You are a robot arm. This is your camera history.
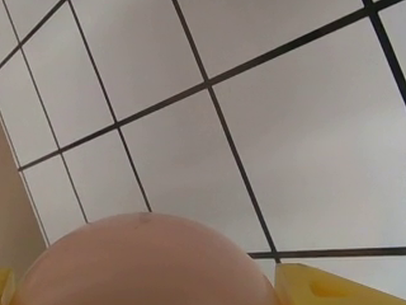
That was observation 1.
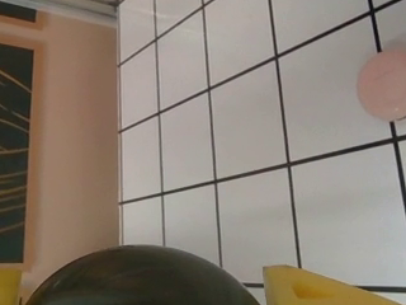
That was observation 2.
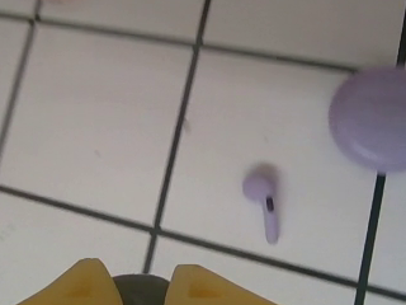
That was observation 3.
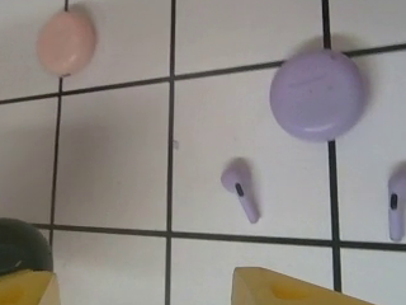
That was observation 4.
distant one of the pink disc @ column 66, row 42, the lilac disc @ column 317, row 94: the pink disc
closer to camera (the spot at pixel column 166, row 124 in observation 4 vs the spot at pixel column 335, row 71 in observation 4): the spot at pixel column 335, row 71 in observation 4
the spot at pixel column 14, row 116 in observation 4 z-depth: 39.5 cm
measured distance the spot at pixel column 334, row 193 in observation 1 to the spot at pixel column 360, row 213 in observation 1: 1.4 cm
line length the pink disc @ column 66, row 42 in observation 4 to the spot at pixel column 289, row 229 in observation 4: 20.4 cm
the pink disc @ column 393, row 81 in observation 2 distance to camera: 35.9 cm
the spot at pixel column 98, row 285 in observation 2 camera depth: 8.7 cm
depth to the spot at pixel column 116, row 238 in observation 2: 68.8 cm
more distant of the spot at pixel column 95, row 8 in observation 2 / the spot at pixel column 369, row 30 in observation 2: the spot at pixel column 95, row 8 in observation 2
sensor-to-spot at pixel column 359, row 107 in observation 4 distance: 26.1 cm
